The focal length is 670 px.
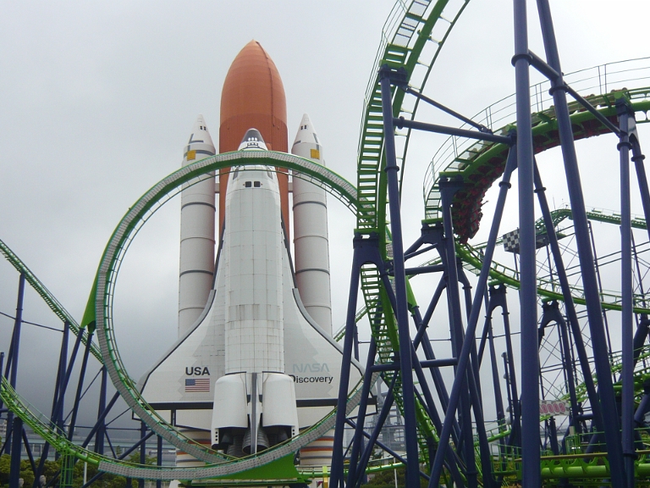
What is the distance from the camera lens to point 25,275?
26.8 meters

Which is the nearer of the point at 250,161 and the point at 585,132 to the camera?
the point at 585,132

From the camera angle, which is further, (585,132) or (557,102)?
(585,132)

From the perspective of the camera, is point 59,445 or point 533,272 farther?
point 59,445

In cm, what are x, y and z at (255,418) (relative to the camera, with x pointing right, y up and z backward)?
(-255, -637, -2450)

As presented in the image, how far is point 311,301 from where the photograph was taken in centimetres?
3422

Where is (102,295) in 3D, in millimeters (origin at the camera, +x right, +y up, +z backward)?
(-8488, -1956, -25428)

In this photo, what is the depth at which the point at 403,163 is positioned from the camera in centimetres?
1567

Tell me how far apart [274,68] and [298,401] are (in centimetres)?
1914

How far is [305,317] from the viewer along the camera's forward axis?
31.2 meters

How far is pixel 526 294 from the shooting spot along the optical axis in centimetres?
933

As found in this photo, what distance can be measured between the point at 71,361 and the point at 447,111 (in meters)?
17.8

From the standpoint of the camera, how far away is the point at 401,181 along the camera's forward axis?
16.0 metres

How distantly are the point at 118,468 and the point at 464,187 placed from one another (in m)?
15.7

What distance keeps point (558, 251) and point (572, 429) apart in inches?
482

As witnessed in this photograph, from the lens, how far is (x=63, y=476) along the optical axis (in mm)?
23013

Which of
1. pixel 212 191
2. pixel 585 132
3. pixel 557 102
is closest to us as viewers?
pixel 557 102

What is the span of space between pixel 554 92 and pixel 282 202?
981 inches

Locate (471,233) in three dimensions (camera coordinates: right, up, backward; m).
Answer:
(4.25, 0.31, -19.75)

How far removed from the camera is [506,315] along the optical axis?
860 inches

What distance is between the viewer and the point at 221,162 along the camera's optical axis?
26.2 metres

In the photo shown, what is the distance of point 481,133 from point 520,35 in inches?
93.5

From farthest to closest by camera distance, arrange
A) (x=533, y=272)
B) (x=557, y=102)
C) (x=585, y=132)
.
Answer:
1. (x=585, y=132)
2. (x=557, y=102)
3. (x=533, y=272)
